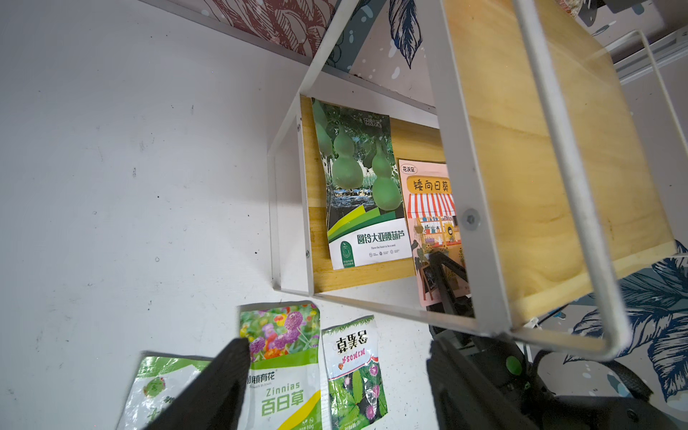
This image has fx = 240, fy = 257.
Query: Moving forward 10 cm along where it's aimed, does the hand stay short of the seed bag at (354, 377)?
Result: Yes
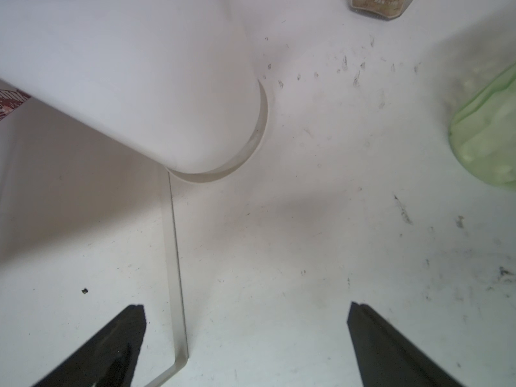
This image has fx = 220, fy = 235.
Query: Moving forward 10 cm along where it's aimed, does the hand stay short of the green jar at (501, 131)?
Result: No
